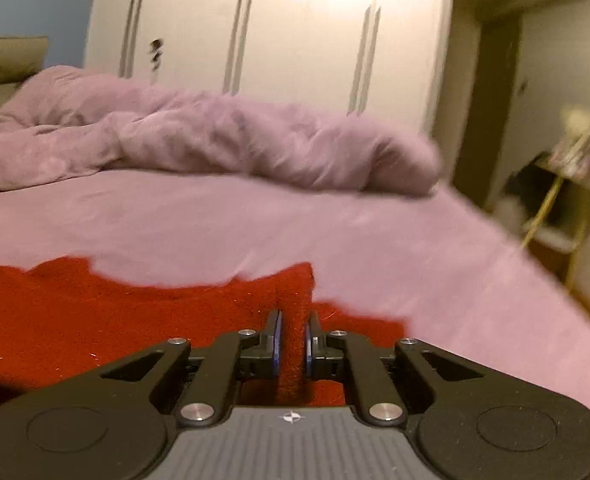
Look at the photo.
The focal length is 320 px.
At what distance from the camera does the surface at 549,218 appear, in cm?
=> approximately 159.0 cm
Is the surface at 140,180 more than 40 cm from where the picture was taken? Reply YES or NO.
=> YES
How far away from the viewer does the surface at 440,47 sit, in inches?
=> approximately 63.0 in
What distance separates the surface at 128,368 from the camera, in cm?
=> approximately 7.2 cm
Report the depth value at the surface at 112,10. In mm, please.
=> approximately 1551 mm
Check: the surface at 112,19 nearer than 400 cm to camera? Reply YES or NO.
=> YES
